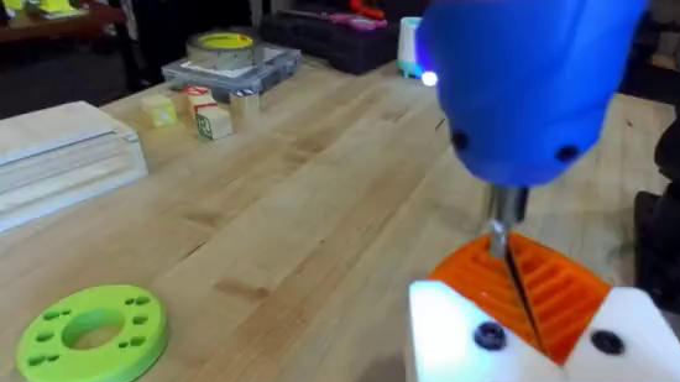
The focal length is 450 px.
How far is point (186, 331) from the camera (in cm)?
33.8
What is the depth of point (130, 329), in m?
0.312
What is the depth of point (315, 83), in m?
0.756
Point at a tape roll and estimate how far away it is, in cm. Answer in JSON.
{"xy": [220, 51], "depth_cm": 65.8}
